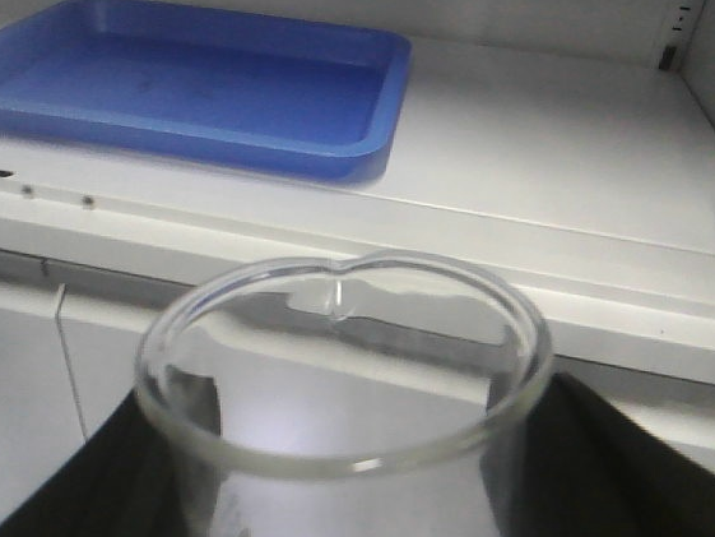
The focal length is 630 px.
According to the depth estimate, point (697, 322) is 34.0 cm from the camera.
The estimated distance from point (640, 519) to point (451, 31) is 67.7 cm.
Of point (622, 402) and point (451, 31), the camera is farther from point (451, 31).
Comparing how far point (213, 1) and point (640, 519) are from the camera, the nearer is point (640, 519).
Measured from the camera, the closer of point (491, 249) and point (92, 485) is point (92, 485).
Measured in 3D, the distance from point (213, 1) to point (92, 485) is 72.7 cm.
